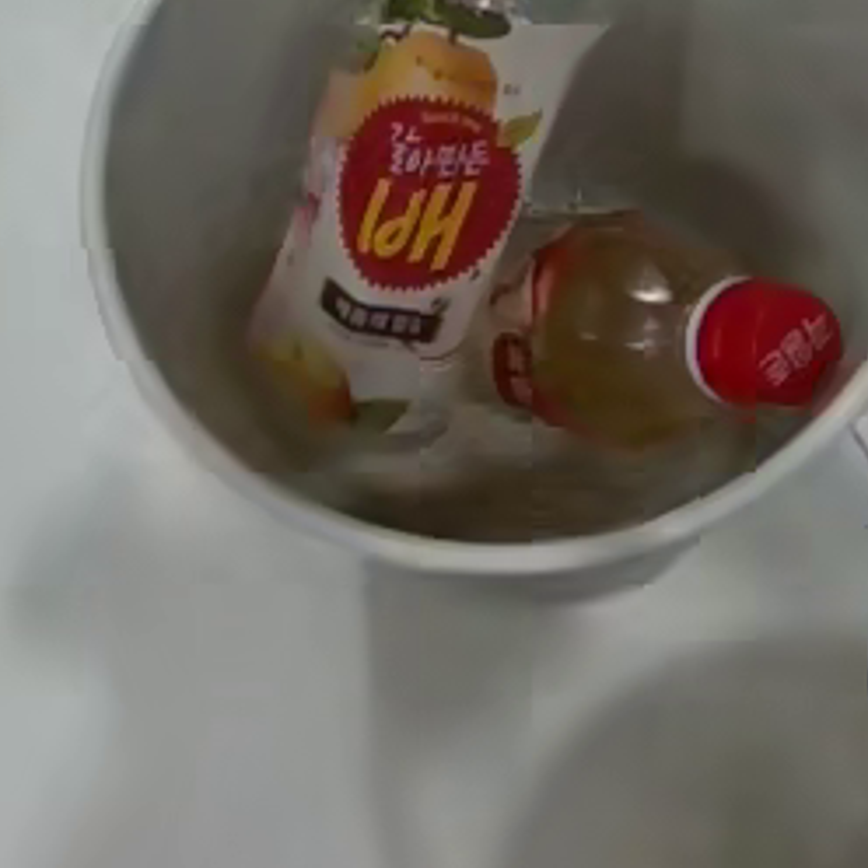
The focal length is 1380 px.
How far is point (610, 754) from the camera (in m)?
0.481
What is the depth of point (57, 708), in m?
0.517
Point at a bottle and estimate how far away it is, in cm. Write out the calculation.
Location: (467, 33)
Opposite edges: (353, 27), (554, 109)
Size in the image = sqrt((554 - 353)^2 + (109 - 27)^2) = 217 px
Physical size: about 5.9 cm
Distance from the camera = focal length * physical size / size in the image = 1380 * 5.9 / 217 = 37.5 cm
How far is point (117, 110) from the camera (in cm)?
36.3
